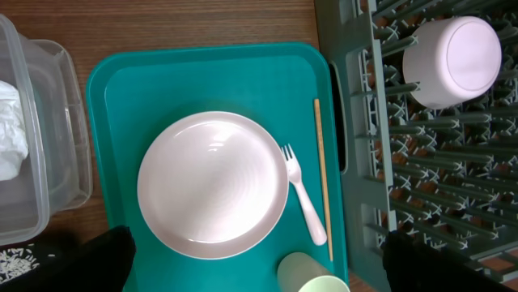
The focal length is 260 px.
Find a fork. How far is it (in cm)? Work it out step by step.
Location: (317, 232)
Edge pixels: (284, 146), (322, 244)
Size in pixels = √((322 − 284)² + (244 − 146)²) = 105 px
Actual size ≈ 15.5 cm
Distance from the camera = focal length × actual size ÷ size in pixels = 260 × 15.5 ÷ 105 = 38.4 cm
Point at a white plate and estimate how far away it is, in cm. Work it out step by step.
Location: (213, 186)
Edge pixels: (137, 185), (288, 185)
Size in pixels = 288 − 137 = 151 px
Actual size ≈ 18.6 cm
Distance from the camera = focal length × actual size ÷ size in pixels = 260 × 18.6 ÷ 151 = 32.0 cm
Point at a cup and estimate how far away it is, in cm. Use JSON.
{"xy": [303, 276], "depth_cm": 30.9}
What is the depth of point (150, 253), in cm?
33.4
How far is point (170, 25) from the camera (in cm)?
32.4
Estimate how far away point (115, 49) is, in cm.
31.1
